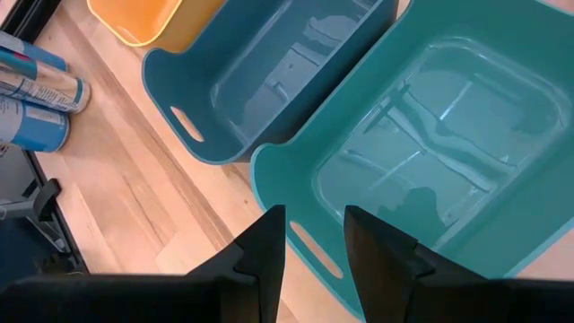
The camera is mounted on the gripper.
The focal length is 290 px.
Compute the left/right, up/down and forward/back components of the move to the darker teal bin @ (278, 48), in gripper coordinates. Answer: 0.021 meters left, 0.061 meters up, 0.218 meters forward
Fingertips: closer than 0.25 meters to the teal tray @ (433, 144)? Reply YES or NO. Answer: YES
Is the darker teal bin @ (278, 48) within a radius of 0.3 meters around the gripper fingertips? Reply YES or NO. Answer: YES
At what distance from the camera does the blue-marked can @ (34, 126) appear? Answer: about 0.369 meters
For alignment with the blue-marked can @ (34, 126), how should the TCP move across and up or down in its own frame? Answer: 0.337 meters left, 0.029 meters down
